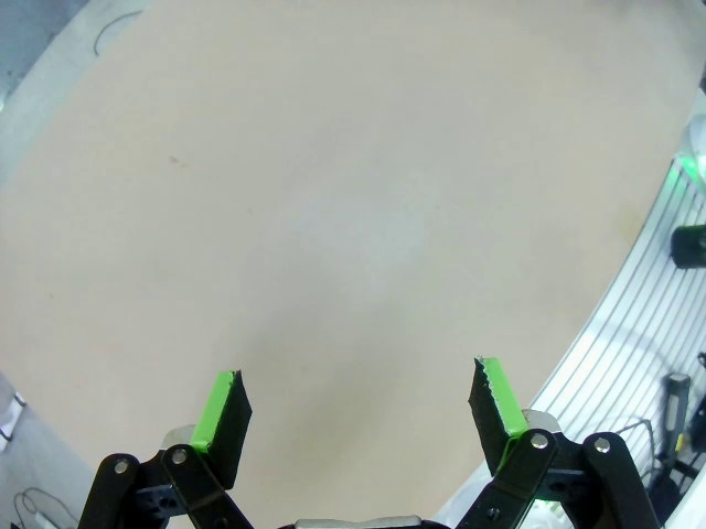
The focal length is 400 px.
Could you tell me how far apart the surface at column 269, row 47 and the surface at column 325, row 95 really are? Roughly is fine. ~80 mm
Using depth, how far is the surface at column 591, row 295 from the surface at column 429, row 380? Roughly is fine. ~206 mm
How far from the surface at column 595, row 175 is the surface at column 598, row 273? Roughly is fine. ~111 mm
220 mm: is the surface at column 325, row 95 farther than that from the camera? Yes
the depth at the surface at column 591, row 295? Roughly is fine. ~387 mm
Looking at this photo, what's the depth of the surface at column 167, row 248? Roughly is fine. ~344 mm
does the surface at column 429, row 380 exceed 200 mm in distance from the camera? Yes
